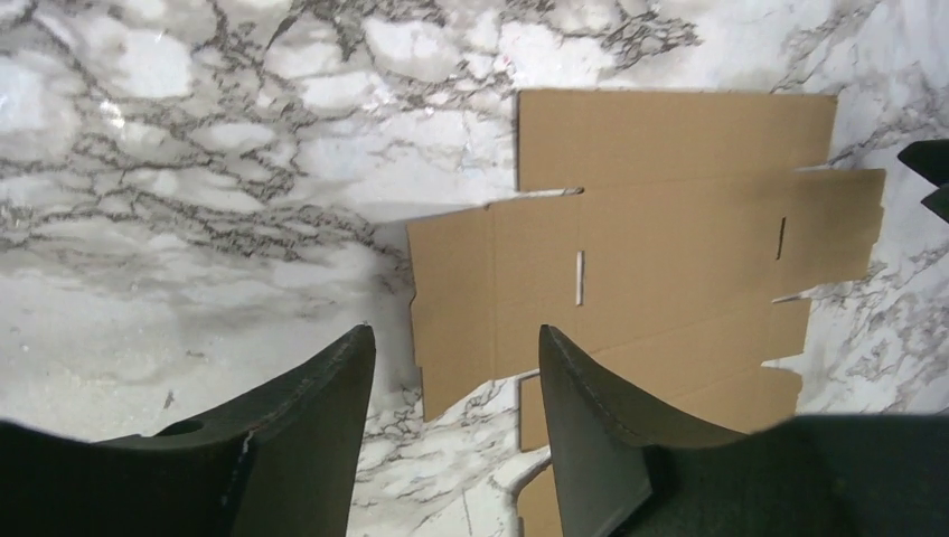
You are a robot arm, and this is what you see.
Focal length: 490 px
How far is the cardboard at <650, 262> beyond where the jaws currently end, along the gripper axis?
10.3 cm.

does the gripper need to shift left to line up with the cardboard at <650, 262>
No.

